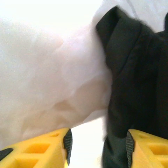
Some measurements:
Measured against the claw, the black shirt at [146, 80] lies right.
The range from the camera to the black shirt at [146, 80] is 93 mm.
